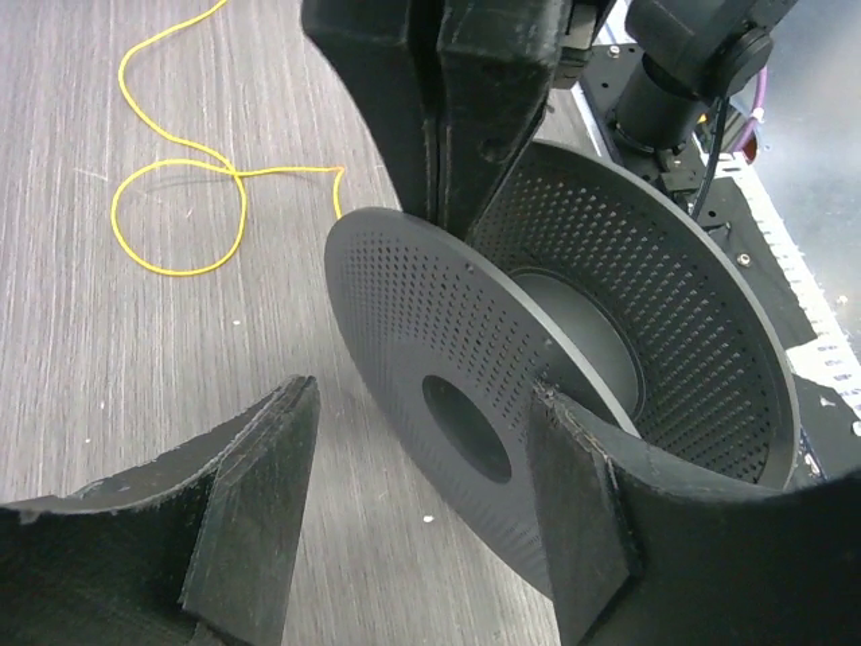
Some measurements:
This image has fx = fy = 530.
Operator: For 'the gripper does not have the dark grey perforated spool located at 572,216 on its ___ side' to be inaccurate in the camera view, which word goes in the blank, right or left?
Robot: right
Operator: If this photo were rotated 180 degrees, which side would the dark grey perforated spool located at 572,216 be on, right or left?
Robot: left
